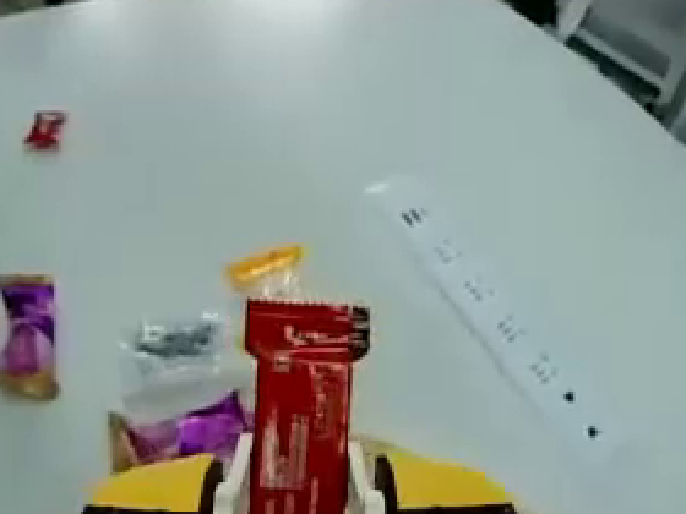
Query: What's the depth of point (273, 23) in this frame?
Result: Approximately 61.5 centimeters
Query: Along the viewing direction, how far away is point (33, 157)?
Result: Approximately 37.4 centimeters
Query: Which of point (520, 368) and point (508, 255) is at the greater distance from the camera?
Result: Point (508, 255)
Query: How far away does point (37, 216) sit from the point where this was shot?
Result: Approximately 34.1 centimeters
Query: Along the viewing direction, how far away is point (199, 480)?
Result: Approximately 9.0 centimeters
Query: So how far away from us is point (532, 272) in this picture?
Result: Approximately 43.1 centimeters
Query: how far is it point (520, 368) to point (273, 23)
Result: Approximately 50.8 centimeters
